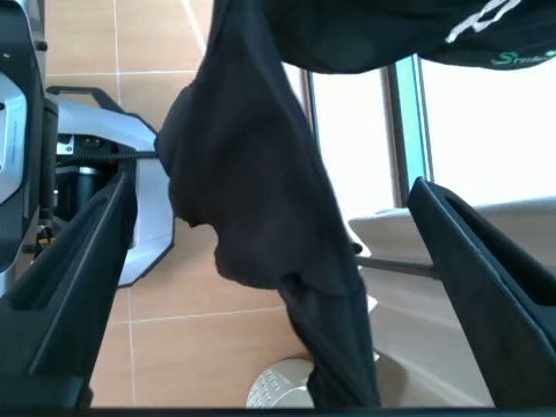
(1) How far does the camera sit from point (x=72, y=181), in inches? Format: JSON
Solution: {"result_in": 37.5}
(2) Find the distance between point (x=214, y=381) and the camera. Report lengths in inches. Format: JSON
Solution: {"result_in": 48.6}
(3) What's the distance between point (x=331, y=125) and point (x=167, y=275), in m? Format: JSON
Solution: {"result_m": 0.779}
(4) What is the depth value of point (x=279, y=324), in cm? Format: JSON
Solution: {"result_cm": 129.4}
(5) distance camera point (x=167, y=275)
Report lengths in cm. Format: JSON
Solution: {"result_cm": 122.4}
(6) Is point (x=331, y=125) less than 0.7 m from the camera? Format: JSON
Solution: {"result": false}
